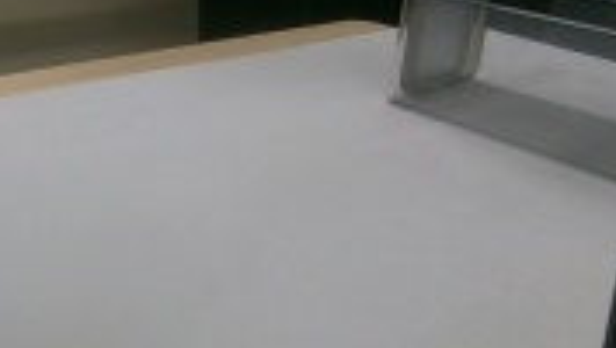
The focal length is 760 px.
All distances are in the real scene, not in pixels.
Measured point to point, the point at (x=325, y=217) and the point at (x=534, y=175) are five inches apart.
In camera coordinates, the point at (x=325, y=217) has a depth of fourteen inches.
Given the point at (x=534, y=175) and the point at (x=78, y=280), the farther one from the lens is the point at (x=534, y=175).
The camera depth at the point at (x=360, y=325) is eleven inches.
